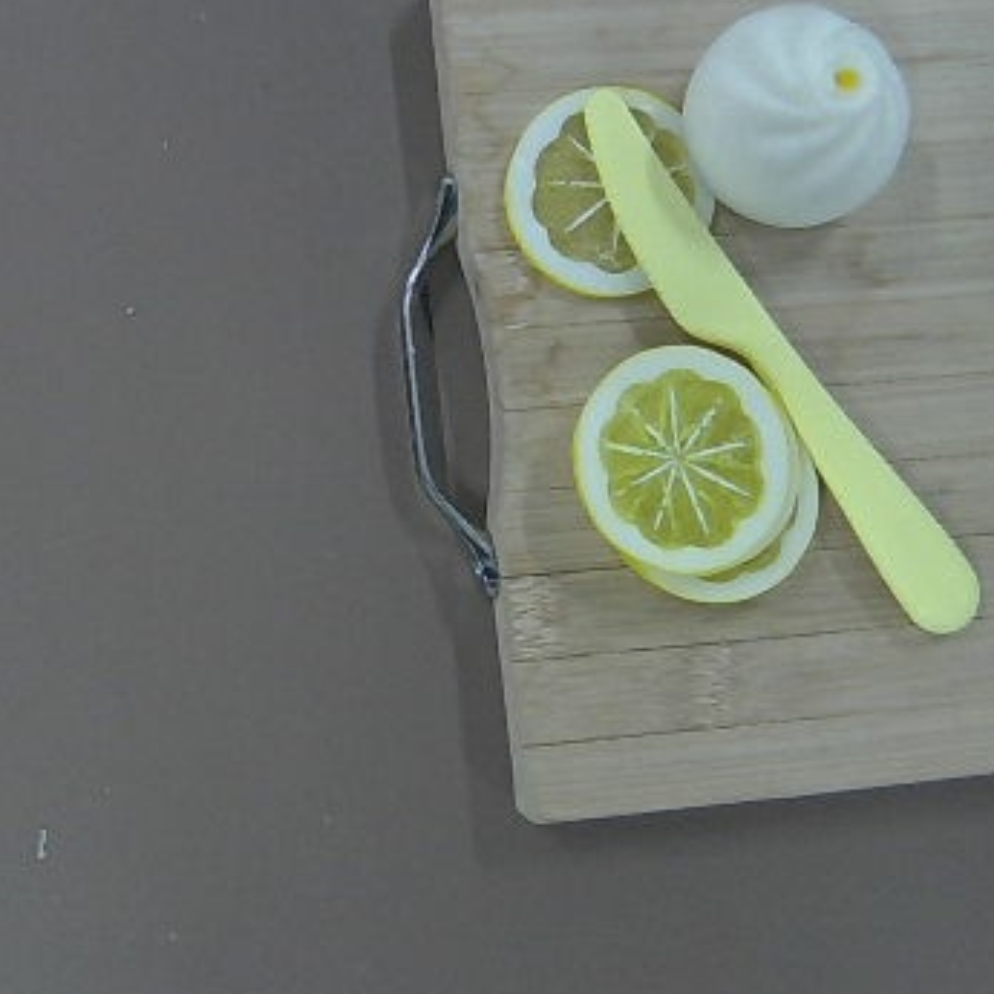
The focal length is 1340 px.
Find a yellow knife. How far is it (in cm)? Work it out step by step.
Location: (695, 278)
Edge pixels: (588, 128), (961, 626)
Apparent span = √((961 − 588)² + (626 − 128)²) = 622 px
True span ≈ 16.8 cm
Depth = focal length × true span ÷ apparent span = 1340 × 16.8 ÷ 622 = 36.2 cm
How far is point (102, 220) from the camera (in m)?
0.373
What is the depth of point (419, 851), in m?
0.359
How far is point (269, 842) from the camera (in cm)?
35.6
